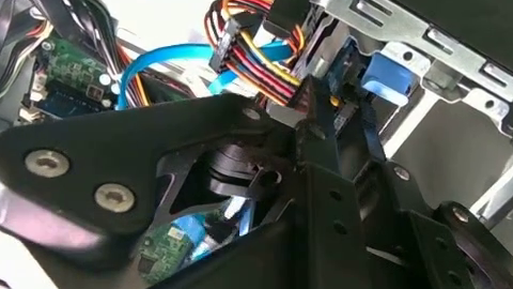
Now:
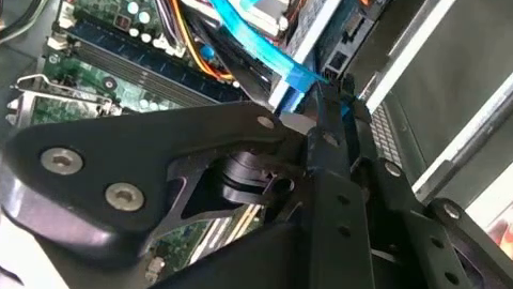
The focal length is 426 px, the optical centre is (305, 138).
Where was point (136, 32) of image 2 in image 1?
[108, 103]
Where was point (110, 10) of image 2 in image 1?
[83, 79]
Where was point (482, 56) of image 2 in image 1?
[455, 152]
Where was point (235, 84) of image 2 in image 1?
hidden
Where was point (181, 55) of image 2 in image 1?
hidden
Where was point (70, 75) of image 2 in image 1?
hidden
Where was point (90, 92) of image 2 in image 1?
hidden
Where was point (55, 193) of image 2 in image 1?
on the gripper
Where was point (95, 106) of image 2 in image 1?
hidden
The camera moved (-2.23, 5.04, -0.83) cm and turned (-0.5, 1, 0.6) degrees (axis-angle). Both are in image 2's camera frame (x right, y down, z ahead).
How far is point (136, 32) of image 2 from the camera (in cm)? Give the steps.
Match in image 1: (108, 103)
Lens distortion: small
Without the rotation = (108, 103) rotated by (0.5, -1, -0.6) degrees = (98, 101)
Disparity in y = 101 - 32 = 69 px
Pixels from centre = 101 - 138 = -37 px
Depth = (focal length · move down - pixels from centre · move ahead) / disparity = (426 · 5.04 - (-37) · (-0.83)) / 69 = (2147.04 - 30.71) / 69 = 2116.33 / 69 = 30.7 cm
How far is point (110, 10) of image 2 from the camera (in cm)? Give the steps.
Match in image 1: (83, 79)
Lens distortion: small
Without the rotation = (83, 79) rotated by (0.5, -1, -0.6) degrees = (73, 77)
Disparity in y = 77 - 10 = 67 px
Pixels from centre = 77 - 138 = -61 px
Depth = (focal length · move down - pixels from centre · move ahead) / disparity = (426 · 5.04 - (-61) · (-0.83)) / 67 = (2147.04 - 50.63) / 67 = 2096.41 / 67 = 31.3 cm
